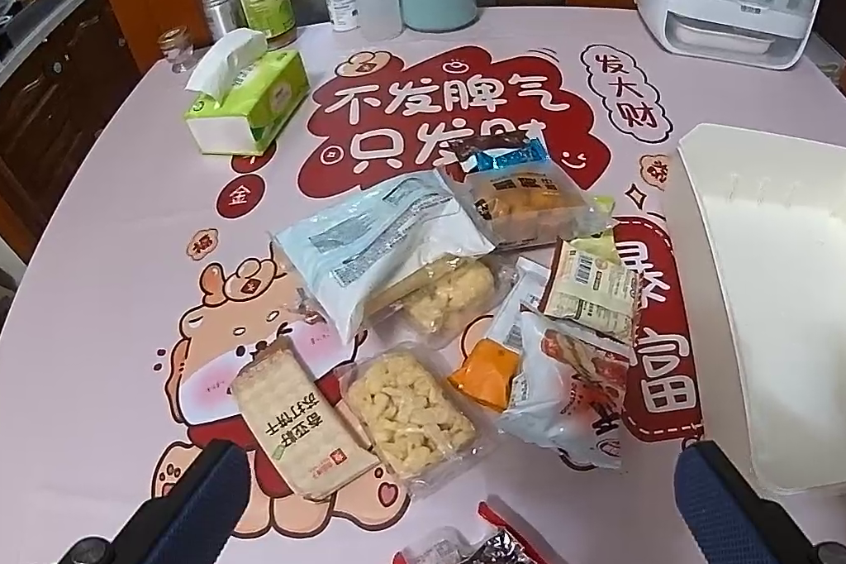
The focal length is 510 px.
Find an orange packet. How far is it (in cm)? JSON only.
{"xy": [484, 377], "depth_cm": 35.4}
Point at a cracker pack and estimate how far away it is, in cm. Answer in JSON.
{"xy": [299, 427], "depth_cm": 33.9}
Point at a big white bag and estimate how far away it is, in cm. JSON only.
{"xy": [377, 245], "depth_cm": 35.0}
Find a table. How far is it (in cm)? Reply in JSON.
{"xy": [88, 444], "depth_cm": 34.5}
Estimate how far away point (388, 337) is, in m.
0.393
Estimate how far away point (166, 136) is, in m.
0.574
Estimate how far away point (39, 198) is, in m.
1.115
